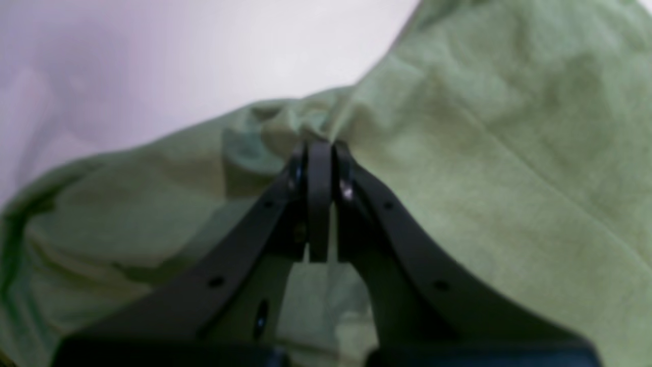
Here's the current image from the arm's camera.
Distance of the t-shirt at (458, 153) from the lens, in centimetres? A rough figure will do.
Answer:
around 13 centimetres
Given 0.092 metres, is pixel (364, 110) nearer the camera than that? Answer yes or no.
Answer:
no
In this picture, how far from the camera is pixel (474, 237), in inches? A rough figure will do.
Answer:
around 5 inches
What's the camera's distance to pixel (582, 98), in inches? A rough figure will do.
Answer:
around 5 inches
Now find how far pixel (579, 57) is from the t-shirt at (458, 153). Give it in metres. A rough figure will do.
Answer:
around 0.08 metres
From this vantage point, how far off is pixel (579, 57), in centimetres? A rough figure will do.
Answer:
around 13 centimetres
